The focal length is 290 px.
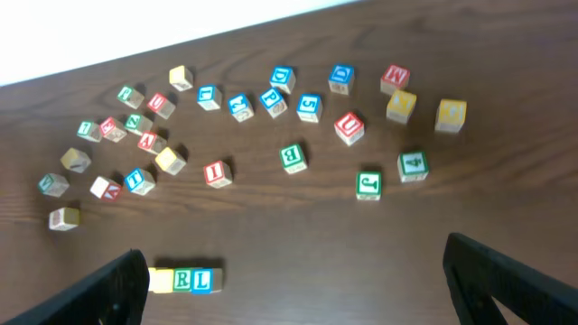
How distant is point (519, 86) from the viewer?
0.391m

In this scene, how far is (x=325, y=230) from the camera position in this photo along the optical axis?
399 millimetres

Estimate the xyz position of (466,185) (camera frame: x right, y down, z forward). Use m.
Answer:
(0.229, 0.031, 0.369)

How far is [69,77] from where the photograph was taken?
2.180 ft

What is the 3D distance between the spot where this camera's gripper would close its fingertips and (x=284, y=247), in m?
0.324

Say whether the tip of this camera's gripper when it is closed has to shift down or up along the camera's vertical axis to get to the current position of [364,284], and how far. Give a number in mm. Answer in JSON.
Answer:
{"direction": "down", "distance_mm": 120}

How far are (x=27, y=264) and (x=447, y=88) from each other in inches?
29.93

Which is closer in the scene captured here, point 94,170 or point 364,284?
point 364,284

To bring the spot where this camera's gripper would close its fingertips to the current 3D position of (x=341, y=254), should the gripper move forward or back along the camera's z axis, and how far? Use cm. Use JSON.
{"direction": "forward", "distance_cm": 28.9}

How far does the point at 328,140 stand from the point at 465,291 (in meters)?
0.363

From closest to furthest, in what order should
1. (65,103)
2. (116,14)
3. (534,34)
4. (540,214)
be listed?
(540,214), (534,34), (116,14), (65,103)

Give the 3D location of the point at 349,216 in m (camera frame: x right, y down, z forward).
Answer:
(0.085, 0.075, 0.397)

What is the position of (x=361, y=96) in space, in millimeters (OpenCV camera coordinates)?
(116, -100, 449)

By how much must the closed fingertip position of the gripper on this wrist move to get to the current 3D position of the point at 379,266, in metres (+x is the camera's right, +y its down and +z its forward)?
(0.118, 0.098, 0.272)

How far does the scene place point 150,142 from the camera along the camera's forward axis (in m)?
0.495

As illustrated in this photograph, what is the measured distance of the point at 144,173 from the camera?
48.5 centimetres

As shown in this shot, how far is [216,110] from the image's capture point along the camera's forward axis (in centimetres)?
51.7

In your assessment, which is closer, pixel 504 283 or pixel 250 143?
pixel 504 283

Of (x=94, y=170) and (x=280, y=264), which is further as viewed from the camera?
(x=94, y=170)

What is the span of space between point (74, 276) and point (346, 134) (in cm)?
50.2

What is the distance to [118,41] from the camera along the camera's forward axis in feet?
1.955

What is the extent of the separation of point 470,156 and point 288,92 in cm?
27.8

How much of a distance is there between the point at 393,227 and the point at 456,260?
307 mm

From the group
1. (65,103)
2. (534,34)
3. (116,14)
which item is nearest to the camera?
(534,34)

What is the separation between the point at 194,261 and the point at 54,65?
582mm

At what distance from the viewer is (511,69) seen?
15.79 inches

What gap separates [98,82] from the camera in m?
0.630
